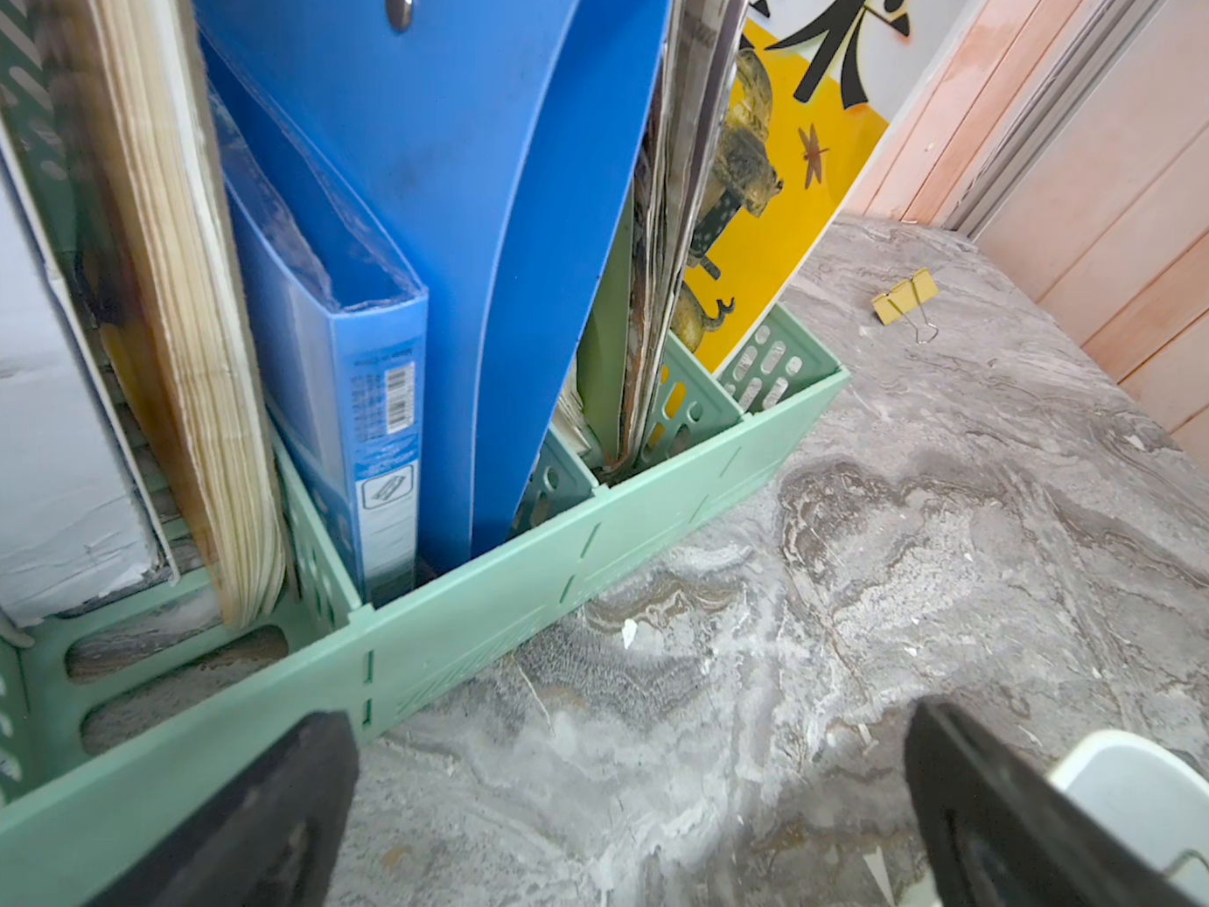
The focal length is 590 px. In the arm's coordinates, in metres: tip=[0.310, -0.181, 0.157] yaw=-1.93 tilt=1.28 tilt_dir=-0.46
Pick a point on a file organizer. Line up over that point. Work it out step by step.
File organizer: pixel (478, 117)
Where the gripper would land: (494, 886)
Gap right in the picture: about -0.045 m
Gap up in the picture: about 0.071 m
Picture right, in the arm's axes = (cos(yaw), sin(yaw)) = (cos(-1.93), sin(-1.93)) = (-0.352, -0.936)
Picture up, in the arm's axes = (-sin(yaw), cos(yaw)) = (0.936, -0.352)
Move = gap right * picture right + gap up * picture up = -0.045 * (-0.352, -0.936) + 0.071 * (0.936, -0.352) = (0.082, 0.017) m
Target = tip + move = (0.310, -0.181) + (0.082, 0.017) = (0.392, -0.164) m
Length of the move = sqrt(0.082^2 + 0.017^2) = 0.084 m
Lined up already (within 0.02 m)? 0.084 >= 0.02, so no
